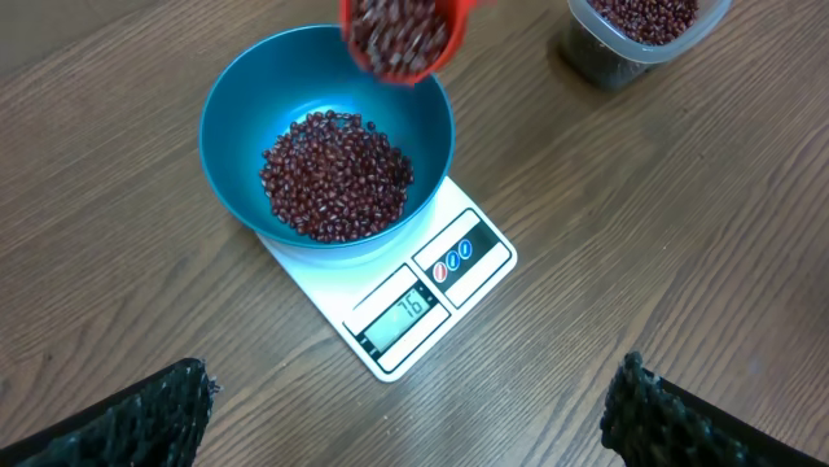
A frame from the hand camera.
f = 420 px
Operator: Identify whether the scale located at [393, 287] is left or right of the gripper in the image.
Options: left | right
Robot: left
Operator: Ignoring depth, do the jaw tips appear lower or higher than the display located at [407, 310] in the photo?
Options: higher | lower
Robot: lower
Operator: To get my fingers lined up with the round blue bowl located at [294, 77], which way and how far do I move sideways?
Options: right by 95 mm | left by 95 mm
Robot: left by 95 mm
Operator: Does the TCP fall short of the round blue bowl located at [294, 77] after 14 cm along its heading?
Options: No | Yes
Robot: Yes
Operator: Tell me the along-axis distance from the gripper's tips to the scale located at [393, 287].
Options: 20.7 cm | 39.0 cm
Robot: 20.7 cm
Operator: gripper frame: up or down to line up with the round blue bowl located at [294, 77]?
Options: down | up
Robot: up
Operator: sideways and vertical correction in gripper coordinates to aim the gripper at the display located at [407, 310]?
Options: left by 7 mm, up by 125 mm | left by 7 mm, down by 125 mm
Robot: left by 7 mm, down by 125 mm
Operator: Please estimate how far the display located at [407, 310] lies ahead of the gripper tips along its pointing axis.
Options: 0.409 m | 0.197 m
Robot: 0.197 m
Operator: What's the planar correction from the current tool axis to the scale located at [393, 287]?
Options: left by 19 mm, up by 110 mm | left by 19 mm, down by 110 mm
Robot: left by 19 mm, down by 110 mm
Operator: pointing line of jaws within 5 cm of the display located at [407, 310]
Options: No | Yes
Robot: No
